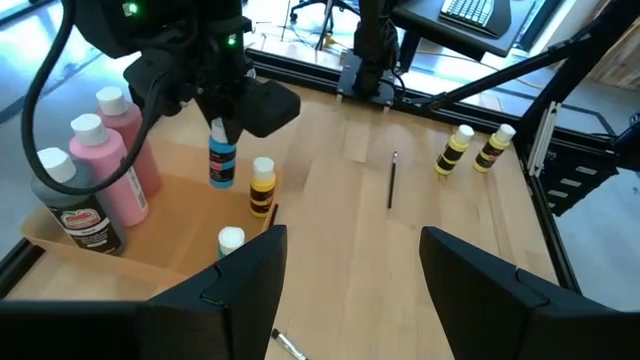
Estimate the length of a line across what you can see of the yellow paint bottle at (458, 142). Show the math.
Actual span ≈ 10.1 cm
Edges: (440, 173), (468, 126)
Span in the image = √((468 - 440)² + (173 - 126)²) = 55 px
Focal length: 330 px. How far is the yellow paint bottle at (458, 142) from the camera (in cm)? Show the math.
Depth = focal length · actual span / span in the image = 330 · 10.1 / 55 = 60.6 cm
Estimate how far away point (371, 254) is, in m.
0.475
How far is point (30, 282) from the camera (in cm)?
37.2
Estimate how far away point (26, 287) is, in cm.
36.8
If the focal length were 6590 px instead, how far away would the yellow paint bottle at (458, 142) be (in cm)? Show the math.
Depth = focal length · actual span / span in the image = 6590 · 10.1 / 55 = 1210.2 cm
